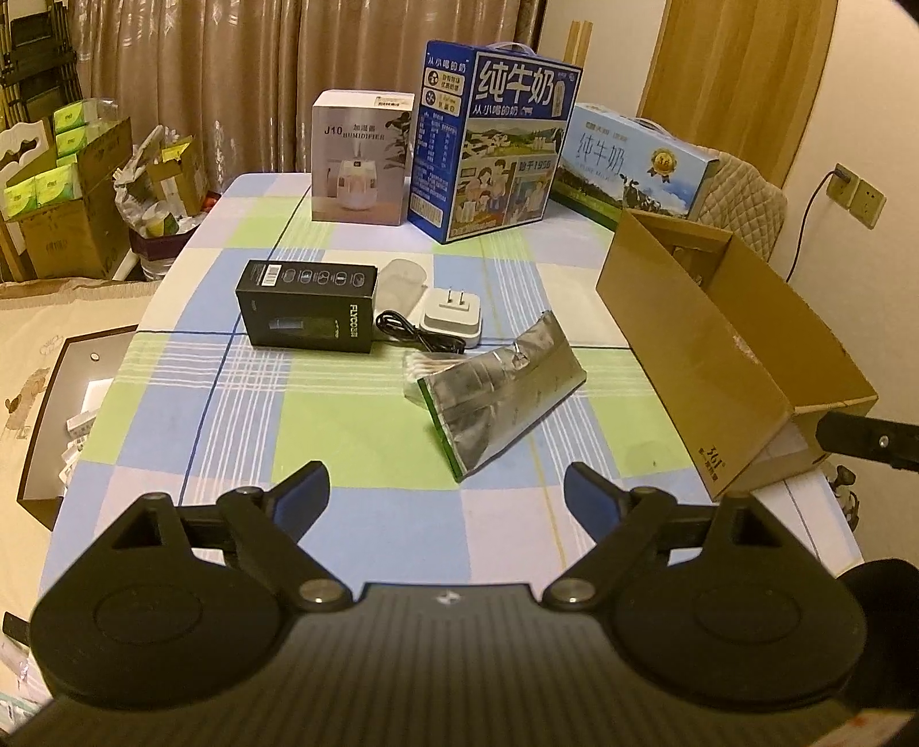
**Hey, quick one: is the blue milk carton box near [493, 110] or the black box near [292, 304] the smaller object in real life?**
The black box

**what sideways direction should the cardboard box near [745, 369] move in to be centred in the image horizontally?**
Left

**Across the image, toward the white plug adapter near [448, 312], which way does the black box near [292, 304] need to go? Left or right?**
Right

**Does the black box near [292, 304] need to move down or up in the image so that it reaches the humidifier box near [359, 154]?**
Up

**In the photo, is the cardboard box near [745, 369] right or left of the humidifier box near [359, 154]?**
Right

**Pretend the robot grabs the blue milk carton box near [493, 110] and brings it to the black box near [292, 304]. Does the gripper carry it left or right in the frame?**
Left

